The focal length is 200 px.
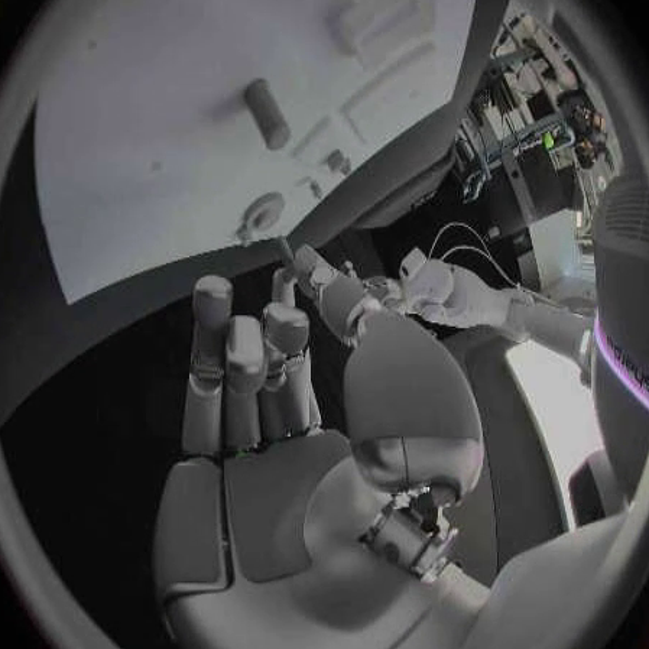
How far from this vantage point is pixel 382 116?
0.181 metres

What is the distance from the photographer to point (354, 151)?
0.238 metres

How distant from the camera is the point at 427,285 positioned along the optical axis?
13.21 inches

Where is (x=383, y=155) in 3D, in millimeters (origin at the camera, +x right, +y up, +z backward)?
(115, 260, -308)

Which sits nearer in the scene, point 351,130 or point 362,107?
point 362,107

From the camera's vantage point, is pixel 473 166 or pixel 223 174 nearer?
pixel 223 174

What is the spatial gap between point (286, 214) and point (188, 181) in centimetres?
21.4

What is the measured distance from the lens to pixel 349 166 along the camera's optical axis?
0.240m

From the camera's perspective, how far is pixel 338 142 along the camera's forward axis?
0.199m

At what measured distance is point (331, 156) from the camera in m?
0.211

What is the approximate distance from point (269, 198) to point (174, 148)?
146 mm

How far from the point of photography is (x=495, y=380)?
1903mm

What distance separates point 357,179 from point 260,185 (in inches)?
9.84

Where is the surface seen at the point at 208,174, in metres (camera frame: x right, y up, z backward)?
(-0.097, 0.101, -0.126)

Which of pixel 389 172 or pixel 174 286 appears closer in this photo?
pixel 174 286

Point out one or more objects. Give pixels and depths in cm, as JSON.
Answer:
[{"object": "short peg", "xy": [266, 112], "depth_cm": 8.9}]

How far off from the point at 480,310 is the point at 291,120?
0.456 metres

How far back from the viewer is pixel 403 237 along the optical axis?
119.29 inches
